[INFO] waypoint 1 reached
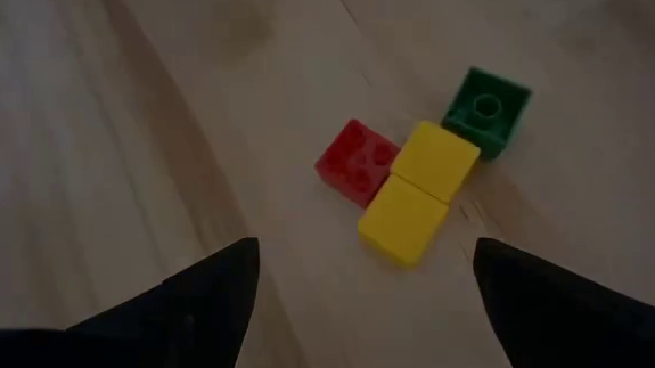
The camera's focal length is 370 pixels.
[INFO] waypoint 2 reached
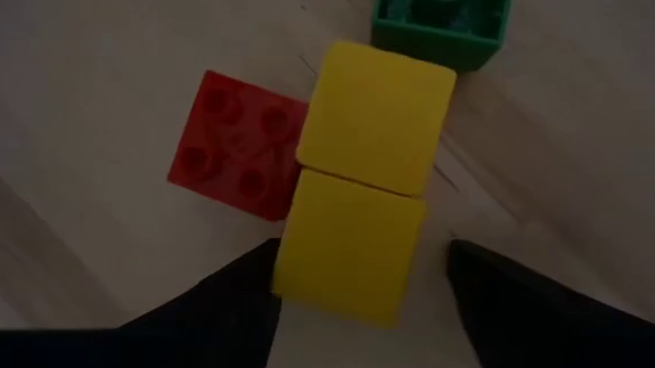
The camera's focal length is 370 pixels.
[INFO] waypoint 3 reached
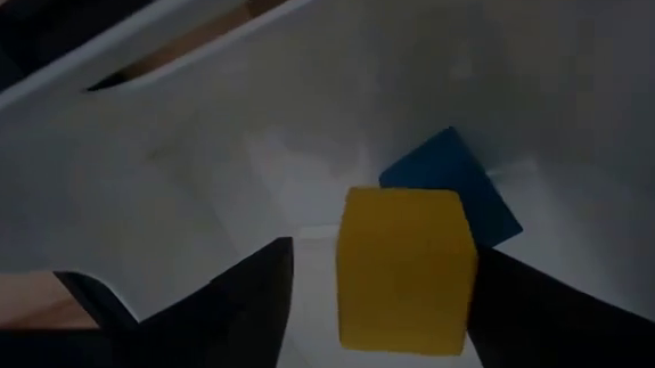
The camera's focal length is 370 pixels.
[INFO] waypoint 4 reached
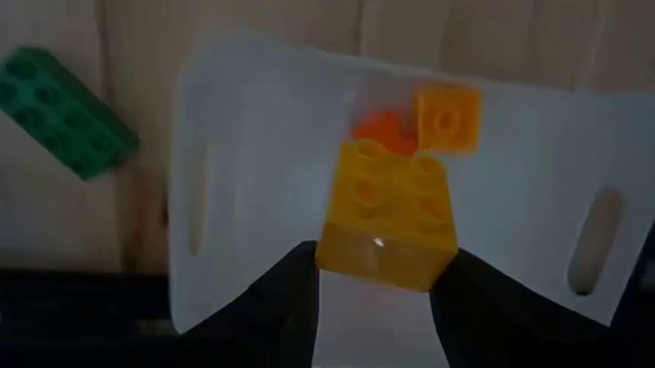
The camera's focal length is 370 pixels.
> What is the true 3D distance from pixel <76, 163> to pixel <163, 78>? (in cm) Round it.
About 6 cm, straight-line.
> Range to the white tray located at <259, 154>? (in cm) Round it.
The white tray located at <259, 154> sits about 22 cm away.
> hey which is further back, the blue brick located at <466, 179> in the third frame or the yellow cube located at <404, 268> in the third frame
The blue brick is further.
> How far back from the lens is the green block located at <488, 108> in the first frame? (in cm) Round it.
Roughly 18 cm.
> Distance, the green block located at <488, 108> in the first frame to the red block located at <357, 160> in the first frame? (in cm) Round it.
~7 cm
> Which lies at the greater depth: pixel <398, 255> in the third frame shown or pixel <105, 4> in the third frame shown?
Pixel <105, 4> in the third frame shown is deeper.
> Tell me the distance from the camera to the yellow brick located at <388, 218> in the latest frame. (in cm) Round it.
Somewhere near 9 cm.
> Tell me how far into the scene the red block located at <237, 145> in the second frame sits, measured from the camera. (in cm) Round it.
Maybe 9 cm.
